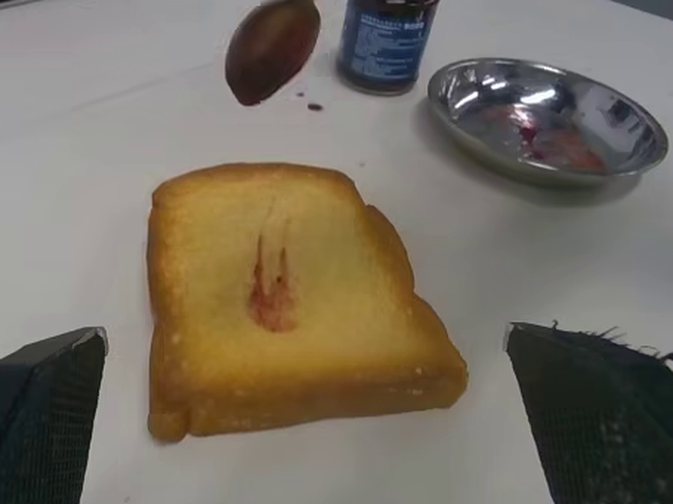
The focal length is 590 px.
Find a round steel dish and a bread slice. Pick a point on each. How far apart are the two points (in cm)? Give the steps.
Round steel dish: at (542, 123), depth ~ 38.1 cm
Bread slice: at (292, 319), depth ~ 22.3 cm
Offset across the image ~ 21.2 cm
Depth offset = 38.1 - 22.3 = 15.8 cm
Straight-line distance = sqrt(offset across the image**2 + depth offset**2) = sqrt(21.2**2 + 15.8**2) = 26.4 cm
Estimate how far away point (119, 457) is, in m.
0.19
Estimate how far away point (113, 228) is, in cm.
26.6
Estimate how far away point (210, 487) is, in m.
0.19
